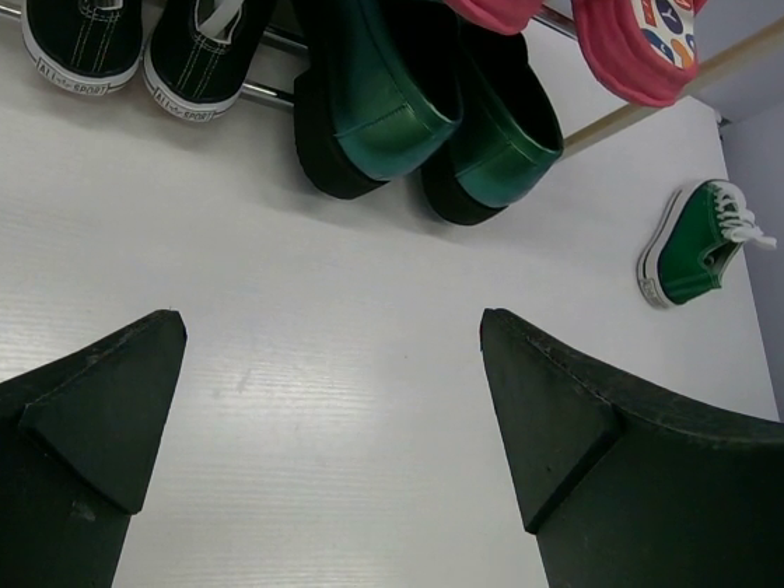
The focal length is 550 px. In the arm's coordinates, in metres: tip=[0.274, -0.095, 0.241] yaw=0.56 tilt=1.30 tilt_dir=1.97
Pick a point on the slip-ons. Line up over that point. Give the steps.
Slip-ons: pixel (419, 112)
Where the gripper would land: (161, 404)
Error right in the picture ≈ 0.106 m
Error up in the picture ≈ 0.165 m
Picture right, in the arm's axes = (cos(yaw), sin(yaw)) = (cos(0.56), sin(0.56)) = (0.847, 0.531)
Picture up, in the arm's axes = (-sin(yaw), cos(yaw)) = (-0.531, 0.847)
Move = error right × picture right + error up × picture up = 0.106 × (0.847, 0.531) + 0.165 × (-0.531, 0.847) = (0.002, 0.196) m
Goal = tip + move = (0.274, -0.095) + (0.002, 0.196) = (0.276, 0.101) m
Distance to move = √(0.002² + 0.196²) = 0.196 m
Lined up before the move (within 0.02 m)? 0.196 ≥ 0.02, so no
